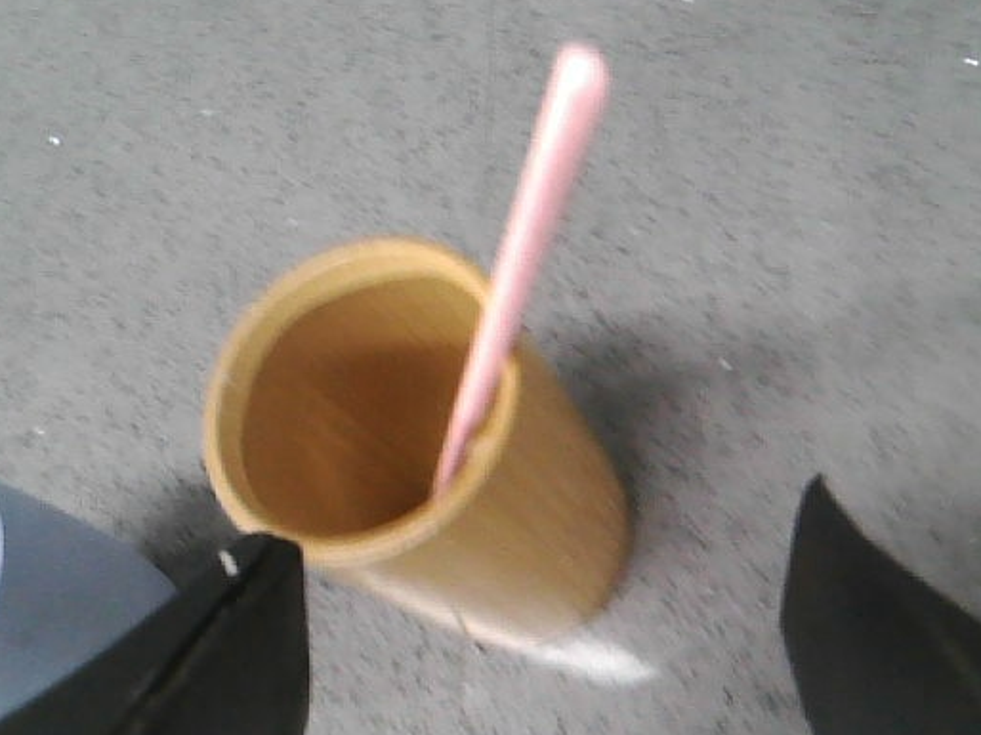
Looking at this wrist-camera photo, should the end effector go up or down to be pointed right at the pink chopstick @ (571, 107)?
up
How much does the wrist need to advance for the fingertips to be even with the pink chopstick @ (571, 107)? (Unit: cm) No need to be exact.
6 cm
